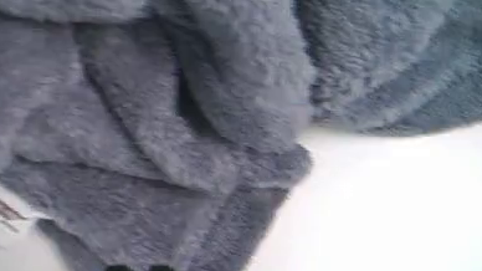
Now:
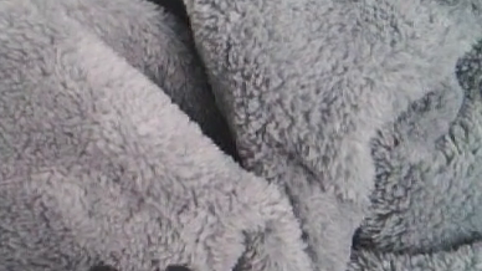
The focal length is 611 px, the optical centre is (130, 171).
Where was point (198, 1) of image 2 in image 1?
out of view
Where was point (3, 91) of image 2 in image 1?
out of view
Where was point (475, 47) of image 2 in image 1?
out of view
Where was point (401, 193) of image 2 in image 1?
out of view
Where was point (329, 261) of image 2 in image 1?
out of view
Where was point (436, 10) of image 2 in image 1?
out of view
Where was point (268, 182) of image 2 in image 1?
out of view
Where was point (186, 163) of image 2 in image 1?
out of view
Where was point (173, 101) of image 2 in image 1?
out of view
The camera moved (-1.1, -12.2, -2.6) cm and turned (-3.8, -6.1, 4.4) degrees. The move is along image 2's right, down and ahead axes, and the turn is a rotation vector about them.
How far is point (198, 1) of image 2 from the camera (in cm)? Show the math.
Match in image 1: out of view, so can't triangulate
Estimated depth ≈ 16.8 cm
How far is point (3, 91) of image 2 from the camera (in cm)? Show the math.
Match in image 1: out of view, so can't triangulate
Estimated depth ≈ 16.1 cm
